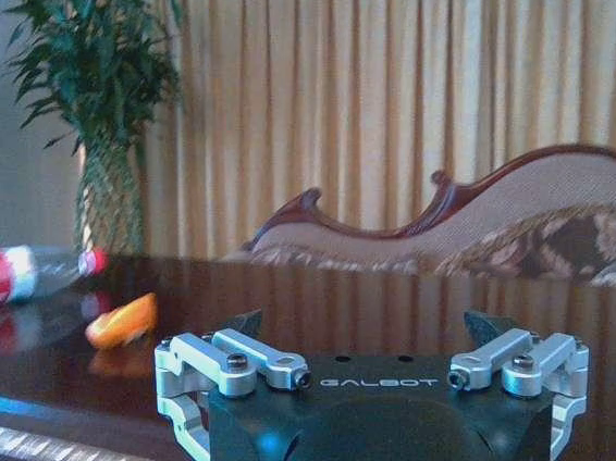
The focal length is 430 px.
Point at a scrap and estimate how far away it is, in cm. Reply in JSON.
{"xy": [123, 321], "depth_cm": 37.4}
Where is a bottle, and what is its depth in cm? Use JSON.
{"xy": [37, 270], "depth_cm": 49.8}
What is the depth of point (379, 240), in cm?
183.5
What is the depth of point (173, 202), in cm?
270.0
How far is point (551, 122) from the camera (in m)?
2.158
